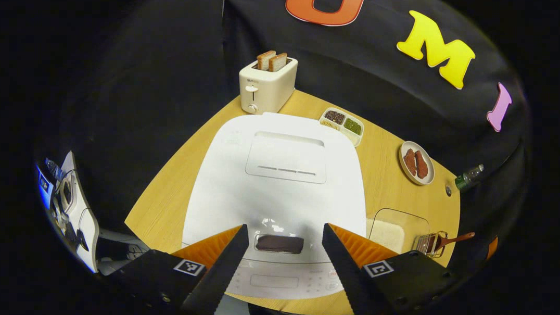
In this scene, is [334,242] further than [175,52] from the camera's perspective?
No

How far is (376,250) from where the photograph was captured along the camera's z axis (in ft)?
0.284

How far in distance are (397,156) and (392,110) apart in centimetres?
24.7

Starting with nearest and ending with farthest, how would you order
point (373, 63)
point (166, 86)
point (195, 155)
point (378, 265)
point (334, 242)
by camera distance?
1. point (378, 265)
2. point (334, 242)
3. point (195, 155)
4. point (373, 63)
5. point (166, 86)

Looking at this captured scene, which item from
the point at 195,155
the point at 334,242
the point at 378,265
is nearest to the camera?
the point at 378,265

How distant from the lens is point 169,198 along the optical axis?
0.323 metres

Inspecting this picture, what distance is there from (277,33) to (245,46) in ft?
0.542

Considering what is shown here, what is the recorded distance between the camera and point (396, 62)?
39.6cm

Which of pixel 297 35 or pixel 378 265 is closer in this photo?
pixel 378 265

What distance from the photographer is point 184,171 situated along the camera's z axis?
14.51 inches

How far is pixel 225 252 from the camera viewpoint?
97 mm

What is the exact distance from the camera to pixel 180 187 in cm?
34.4

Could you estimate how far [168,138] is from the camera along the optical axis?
698mm

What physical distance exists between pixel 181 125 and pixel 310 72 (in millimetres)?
663

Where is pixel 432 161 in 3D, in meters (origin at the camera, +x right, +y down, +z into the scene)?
(0.644, 0.022, 0.483)

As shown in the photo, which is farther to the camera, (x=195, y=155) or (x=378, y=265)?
(x=195, y=155)

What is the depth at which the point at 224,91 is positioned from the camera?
2.496ft

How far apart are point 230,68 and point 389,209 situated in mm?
886

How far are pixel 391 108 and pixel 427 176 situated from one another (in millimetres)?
349

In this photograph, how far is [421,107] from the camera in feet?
1.553

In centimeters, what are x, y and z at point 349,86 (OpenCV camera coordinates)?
(27.3, -32.1, 56.4)

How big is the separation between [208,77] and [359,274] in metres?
0.840

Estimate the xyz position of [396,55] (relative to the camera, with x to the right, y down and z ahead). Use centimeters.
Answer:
(41.3, -41.9, 37.4)
